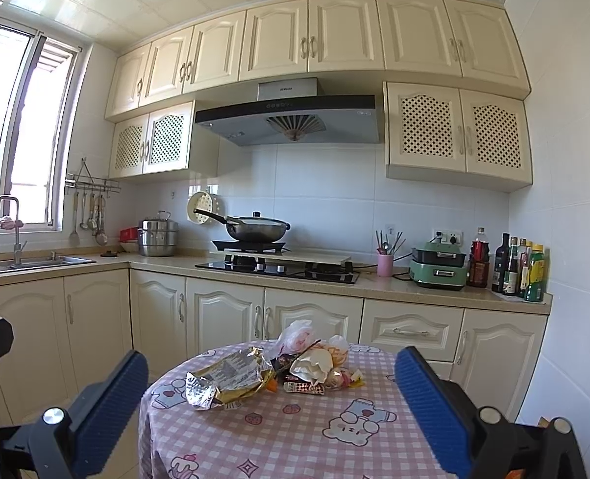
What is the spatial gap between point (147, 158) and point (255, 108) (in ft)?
2.942

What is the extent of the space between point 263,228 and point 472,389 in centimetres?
124.2

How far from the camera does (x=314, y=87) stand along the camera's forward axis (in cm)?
137.7

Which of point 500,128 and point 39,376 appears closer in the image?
point 39,376

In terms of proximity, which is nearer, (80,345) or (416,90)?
(80,345)

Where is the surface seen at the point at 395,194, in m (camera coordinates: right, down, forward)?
(0.573, -0.262, 1.645)

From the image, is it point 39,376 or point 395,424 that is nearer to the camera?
point 395,424

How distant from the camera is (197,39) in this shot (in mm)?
1530

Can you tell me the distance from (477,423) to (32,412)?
5.168 ft

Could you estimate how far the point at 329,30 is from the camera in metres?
1.289

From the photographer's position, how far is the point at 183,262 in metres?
1.585

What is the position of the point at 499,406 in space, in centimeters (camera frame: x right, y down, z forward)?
(91.8, 69.2, 94.0)

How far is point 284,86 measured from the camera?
1420 millimetres

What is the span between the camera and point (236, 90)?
5.071ft

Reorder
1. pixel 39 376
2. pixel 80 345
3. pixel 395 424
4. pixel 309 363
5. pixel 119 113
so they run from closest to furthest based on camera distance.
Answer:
pixel 395 424 → pixel 309 363 → pixel 39 376 → pixel 80 345 → pixel 119 113

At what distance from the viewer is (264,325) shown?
125.0 centimetres

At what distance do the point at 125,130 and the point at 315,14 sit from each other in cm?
150.7

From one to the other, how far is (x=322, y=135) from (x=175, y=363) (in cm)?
148.5

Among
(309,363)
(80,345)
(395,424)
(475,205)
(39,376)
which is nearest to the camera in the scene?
(395,424)

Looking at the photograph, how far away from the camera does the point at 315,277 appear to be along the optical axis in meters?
1.362

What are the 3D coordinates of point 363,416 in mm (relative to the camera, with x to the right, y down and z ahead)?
(116, 278, 413)

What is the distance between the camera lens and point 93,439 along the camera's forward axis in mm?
59

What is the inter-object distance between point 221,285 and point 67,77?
1913 millimetres
